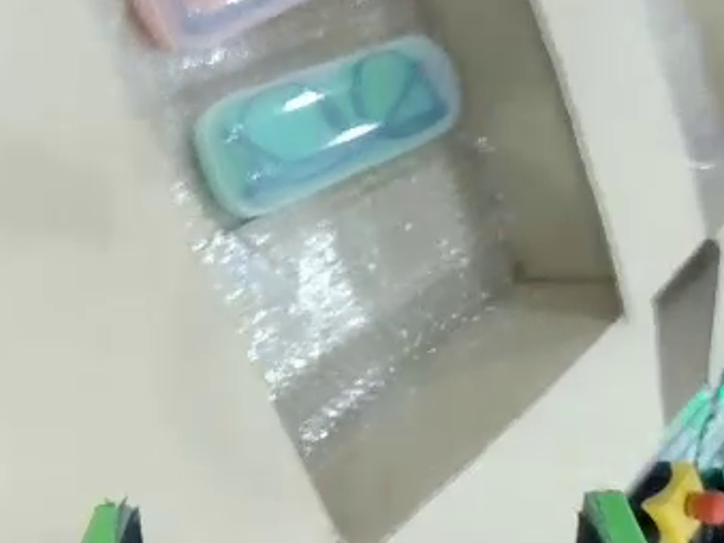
(1) How far off is the green case located at <327, 125> from whoever took this picture?
[a] 251 millimeters
[b] 597 millimeters
[c] 387 millimeters
Solution: [c]
(2) the green case located at <327, 125>, width
[a] 61 millimeters
[b] 102 millimeters
Solution: [a]
